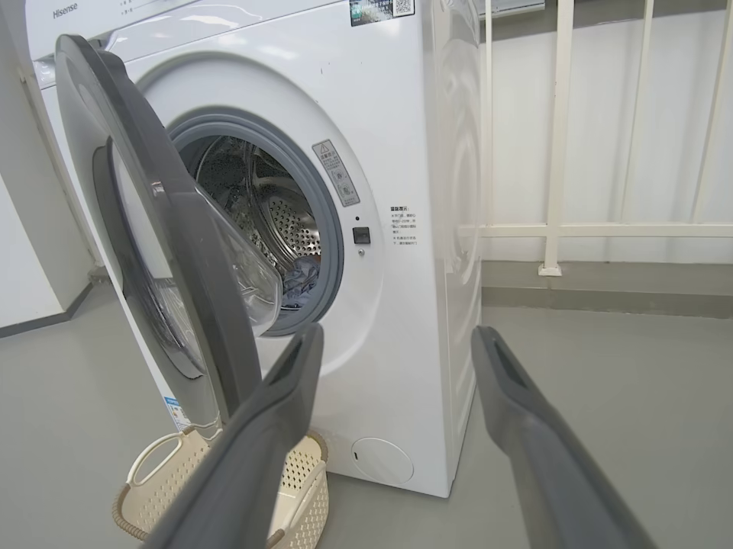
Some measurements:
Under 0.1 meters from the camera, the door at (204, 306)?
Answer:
no
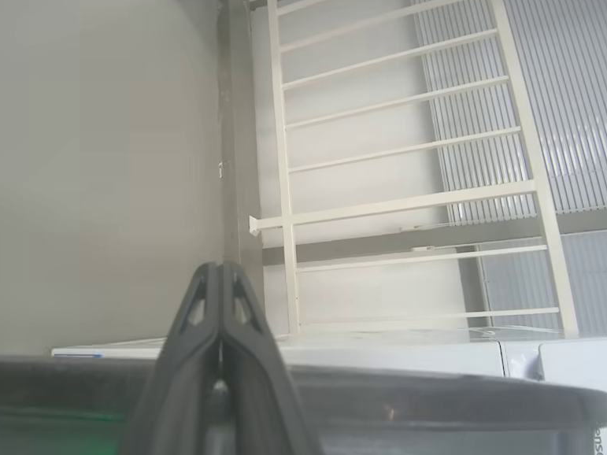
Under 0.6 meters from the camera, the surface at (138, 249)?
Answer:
no
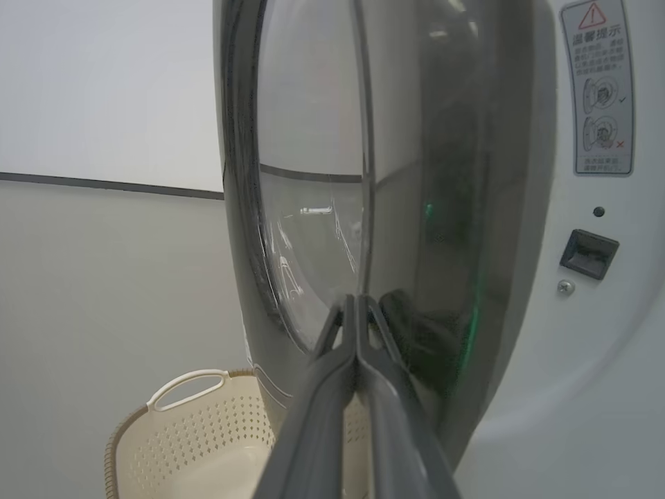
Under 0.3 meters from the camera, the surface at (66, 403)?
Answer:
no
